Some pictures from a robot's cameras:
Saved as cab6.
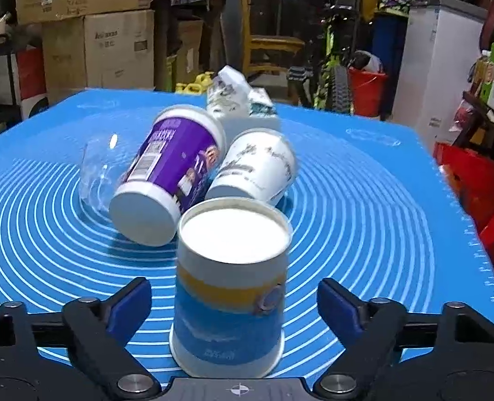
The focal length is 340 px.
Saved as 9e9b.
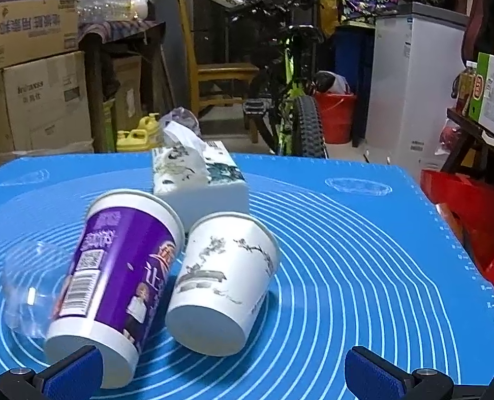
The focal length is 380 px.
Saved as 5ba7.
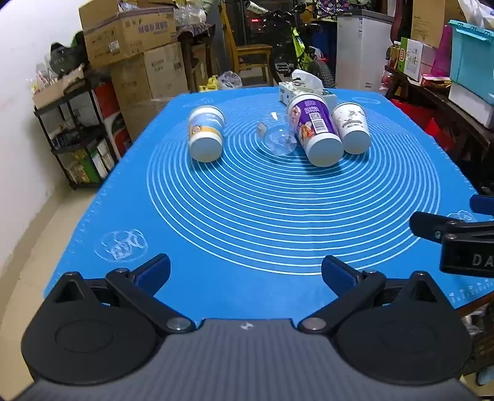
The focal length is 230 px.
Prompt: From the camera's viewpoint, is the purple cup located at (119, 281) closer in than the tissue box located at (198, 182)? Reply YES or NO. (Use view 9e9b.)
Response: YES

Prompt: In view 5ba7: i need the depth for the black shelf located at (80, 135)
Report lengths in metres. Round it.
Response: That's 0.86 m.

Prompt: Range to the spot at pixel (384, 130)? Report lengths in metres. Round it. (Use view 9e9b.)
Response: 1.61 m, roughly.

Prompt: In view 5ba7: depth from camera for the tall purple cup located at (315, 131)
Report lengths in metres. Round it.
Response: Maybe 0.30 m.

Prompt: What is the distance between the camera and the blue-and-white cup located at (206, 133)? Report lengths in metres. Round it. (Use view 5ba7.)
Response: I'd estimate 0.33 m.

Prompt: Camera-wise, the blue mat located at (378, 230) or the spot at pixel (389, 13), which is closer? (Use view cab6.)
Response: The blue mat located at (378, 230), by the look of it.

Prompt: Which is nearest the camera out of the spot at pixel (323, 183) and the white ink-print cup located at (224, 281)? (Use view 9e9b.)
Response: The white ink-print cup located at (224, 281), by the look of it.

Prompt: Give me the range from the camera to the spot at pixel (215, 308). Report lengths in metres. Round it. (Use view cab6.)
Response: 0.14 m from the camera.

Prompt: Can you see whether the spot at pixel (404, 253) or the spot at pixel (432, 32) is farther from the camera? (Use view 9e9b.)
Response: The spot at pixel (432, 32) is farther.

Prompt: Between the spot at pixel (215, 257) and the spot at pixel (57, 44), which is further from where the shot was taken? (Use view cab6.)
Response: That would be the spot at pixel (57, 44).

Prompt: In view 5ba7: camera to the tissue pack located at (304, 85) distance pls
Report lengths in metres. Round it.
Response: Looks like 0.46 m.

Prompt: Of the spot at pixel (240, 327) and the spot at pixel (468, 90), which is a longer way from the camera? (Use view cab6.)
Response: The spot at pixel (468, 90) is the farther one.

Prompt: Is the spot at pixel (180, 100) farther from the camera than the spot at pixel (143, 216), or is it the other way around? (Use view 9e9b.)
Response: The spot at pixel (180, 100) is further away.

